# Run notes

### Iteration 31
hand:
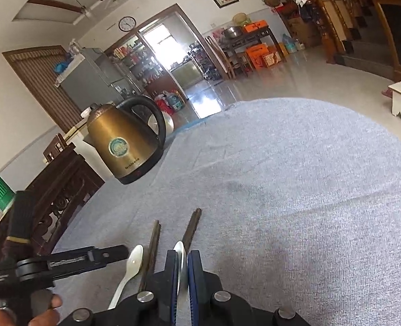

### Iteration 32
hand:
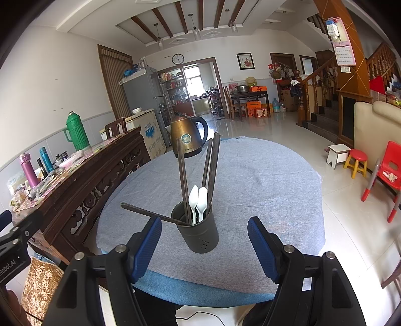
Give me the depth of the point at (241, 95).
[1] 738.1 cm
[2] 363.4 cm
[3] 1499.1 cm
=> 2
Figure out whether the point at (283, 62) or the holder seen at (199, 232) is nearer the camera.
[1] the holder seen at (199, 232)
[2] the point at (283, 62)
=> 1
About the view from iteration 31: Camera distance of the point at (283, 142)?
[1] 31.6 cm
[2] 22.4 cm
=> 1
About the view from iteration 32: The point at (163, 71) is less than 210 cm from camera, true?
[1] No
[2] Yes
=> 1
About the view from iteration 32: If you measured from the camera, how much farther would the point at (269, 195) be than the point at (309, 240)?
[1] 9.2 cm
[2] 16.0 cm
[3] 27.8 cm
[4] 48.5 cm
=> 2
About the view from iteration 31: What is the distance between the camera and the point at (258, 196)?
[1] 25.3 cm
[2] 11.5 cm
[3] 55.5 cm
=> 1
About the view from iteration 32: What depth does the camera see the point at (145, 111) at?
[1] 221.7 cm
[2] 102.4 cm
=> 1
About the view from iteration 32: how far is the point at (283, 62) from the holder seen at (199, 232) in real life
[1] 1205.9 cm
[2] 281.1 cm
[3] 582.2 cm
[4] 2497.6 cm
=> 3
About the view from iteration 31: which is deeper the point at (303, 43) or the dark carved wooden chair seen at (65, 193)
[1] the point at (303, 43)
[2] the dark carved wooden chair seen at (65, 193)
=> 1
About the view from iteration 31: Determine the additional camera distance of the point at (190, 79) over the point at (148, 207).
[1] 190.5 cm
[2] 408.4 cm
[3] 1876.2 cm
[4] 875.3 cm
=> 2
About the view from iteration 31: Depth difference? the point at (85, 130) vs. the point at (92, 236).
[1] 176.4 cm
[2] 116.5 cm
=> 2
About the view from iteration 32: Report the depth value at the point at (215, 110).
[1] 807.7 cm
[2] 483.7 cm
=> 2
